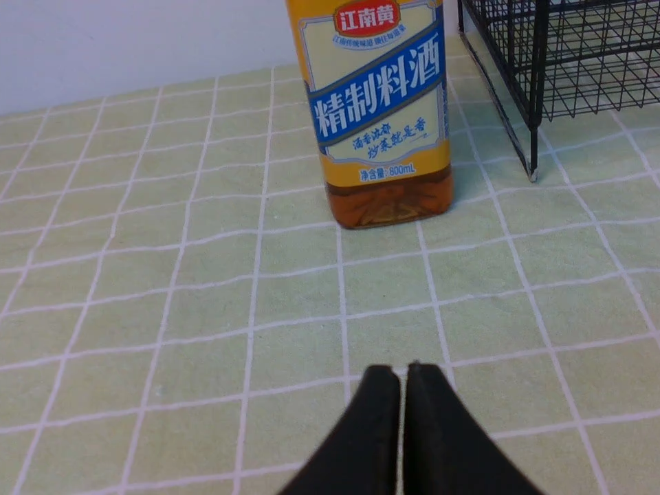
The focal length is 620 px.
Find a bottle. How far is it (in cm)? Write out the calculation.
Pixel: (368, 42)
Edges: (310, 115), (447, 107)
Apparent size = √((447 − 310)² + (115 − 107)²) = 137 px
Physical size ≈ 7.2 cm
Distance = focal length × physical size ÷ apparent size = 620 × 7.2 ÷ 137 = 32.6 cm
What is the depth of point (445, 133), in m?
0.34
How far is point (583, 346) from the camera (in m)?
0.29
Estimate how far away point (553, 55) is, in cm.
48.9
